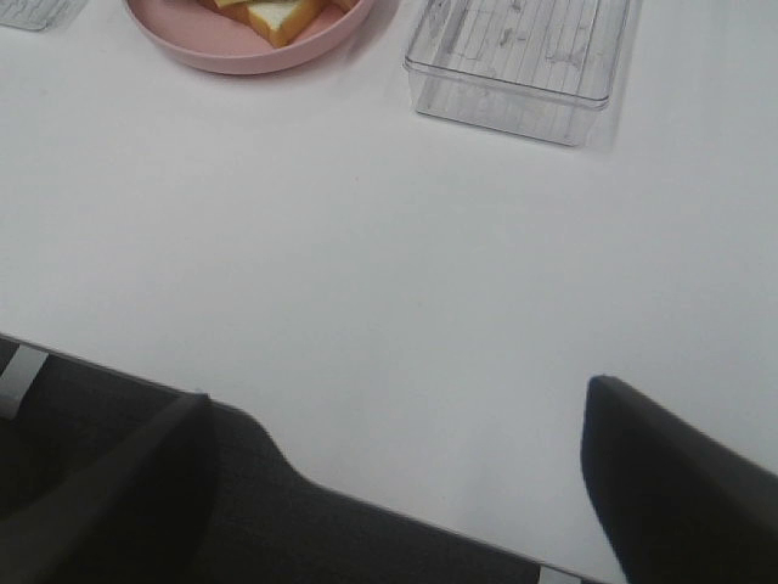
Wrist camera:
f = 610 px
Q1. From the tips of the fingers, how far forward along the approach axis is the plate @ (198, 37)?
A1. 405 millimeters.

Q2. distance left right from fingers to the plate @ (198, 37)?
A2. Left by 138 millimeters.

